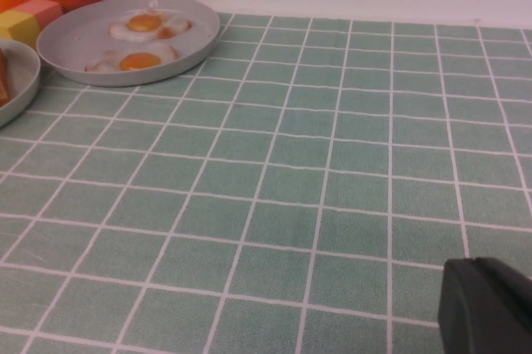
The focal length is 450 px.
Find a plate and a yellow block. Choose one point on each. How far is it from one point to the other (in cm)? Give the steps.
Plate: at (72, 41), depth ≈ 48.5 cm
Yellow block: at (16, 26), depth ≈ 45.6 cm
Offset in the image plane ≈ 4.4 cm
Depth offset = 48.5 − 45.6 = 2.9 cm
Straight-line distance = √(offset in the image plane² + depth offset²) = √(4.4² + 2.9²) = 5.3 cm
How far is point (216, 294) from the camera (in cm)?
26.3
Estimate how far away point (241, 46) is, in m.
0.49
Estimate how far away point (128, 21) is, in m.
0.51
